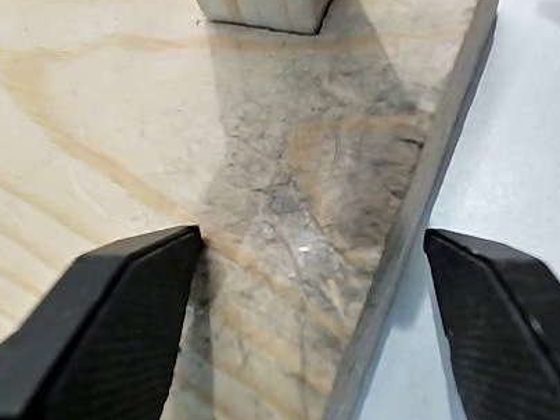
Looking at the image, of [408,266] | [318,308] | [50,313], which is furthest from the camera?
[408,266]

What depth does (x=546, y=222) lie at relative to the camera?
0.102 metres

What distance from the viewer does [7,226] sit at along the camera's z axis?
4.85 inches

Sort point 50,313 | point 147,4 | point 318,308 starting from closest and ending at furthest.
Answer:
point 50,313 < point 318,308 < point 147,4

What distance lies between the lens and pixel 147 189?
0.112 metres

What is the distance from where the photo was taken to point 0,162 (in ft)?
0.441

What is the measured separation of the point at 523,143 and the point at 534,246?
3.0cm

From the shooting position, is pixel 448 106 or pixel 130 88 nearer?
pixel 448 106

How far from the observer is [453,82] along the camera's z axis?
100 millimetres

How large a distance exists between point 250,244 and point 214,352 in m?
0.024

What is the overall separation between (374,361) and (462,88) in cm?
7.8

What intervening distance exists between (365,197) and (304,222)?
15 millimetres

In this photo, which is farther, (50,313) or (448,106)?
(448,106)

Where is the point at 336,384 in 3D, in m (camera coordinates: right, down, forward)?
(0.011, 0.035, 0.083)

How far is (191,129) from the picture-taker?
115 mm

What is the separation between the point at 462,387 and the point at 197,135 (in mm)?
86

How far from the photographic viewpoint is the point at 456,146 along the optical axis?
119mm

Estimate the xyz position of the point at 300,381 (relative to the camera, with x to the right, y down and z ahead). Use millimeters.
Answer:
(4, 34, 83)

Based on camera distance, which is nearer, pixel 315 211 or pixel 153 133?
pixel 315 211

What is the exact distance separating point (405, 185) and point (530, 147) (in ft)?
0.159

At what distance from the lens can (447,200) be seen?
11.4 cm

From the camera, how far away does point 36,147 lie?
0.432 feet

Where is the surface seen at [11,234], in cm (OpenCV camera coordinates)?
(-7.4, 0.7, 12.1)
